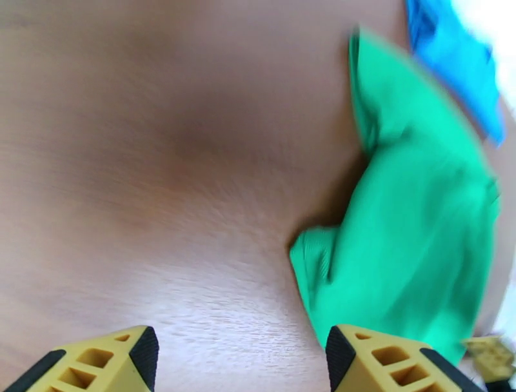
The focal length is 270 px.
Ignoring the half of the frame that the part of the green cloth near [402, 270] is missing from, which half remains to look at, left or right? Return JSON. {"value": "right"}
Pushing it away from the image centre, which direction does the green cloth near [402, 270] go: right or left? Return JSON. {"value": "right"}
